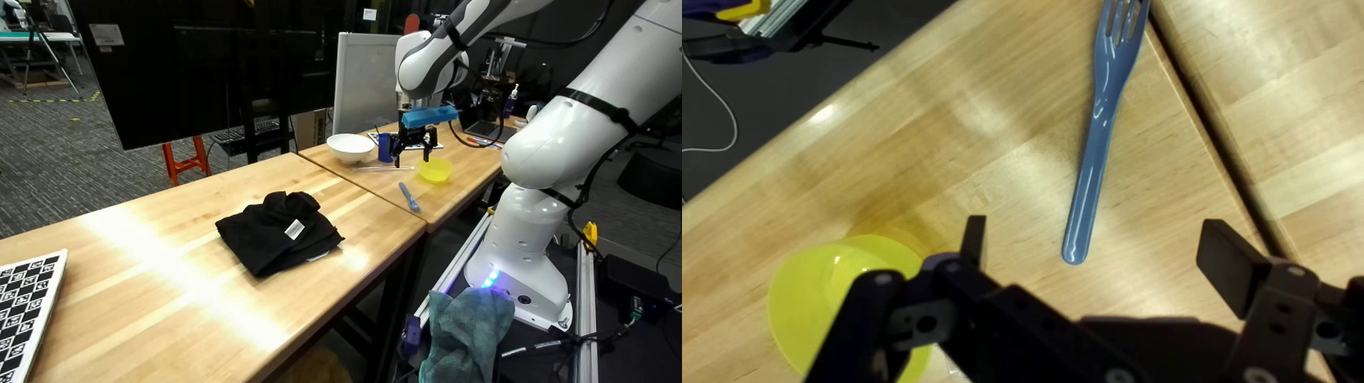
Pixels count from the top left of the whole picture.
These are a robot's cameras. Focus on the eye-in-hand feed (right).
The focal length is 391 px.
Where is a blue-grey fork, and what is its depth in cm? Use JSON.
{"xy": [1100, 138], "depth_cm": 24.3}
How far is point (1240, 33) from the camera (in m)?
0.223
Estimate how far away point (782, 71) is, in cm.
131.9
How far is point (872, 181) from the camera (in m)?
0.283
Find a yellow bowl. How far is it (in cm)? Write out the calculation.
Position in the image: (805, 302)
Edge pixels: (773, 337), (884, 237)
Apparent span = sqrt((884 - 773)^2 + (337 - 237)^2) = 149 px
True span: about 10.6 cm
Depth = focal length * true span / apparent span = 391 * 10.6 / 149 = 27.8 cm
